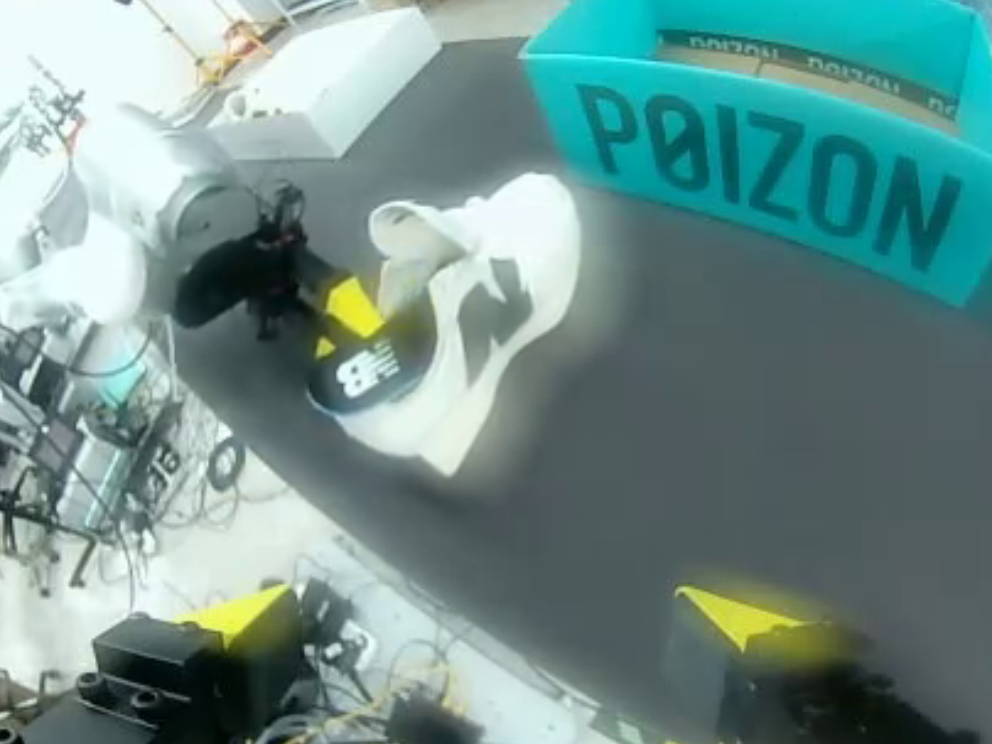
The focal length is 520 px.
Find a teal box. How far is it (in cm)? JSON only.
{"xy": [828, 170], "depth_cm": 28.5}
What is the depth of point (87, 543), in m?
1.880
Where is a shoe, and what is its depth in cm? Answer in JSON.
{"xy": [484, 273], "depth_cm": 36.9}
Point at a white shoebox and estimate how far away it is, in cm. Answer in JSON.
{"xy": [325, 84], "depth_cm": 67.0}
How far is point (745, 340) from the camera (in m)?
0.364
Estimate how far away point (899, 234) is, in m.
0.283
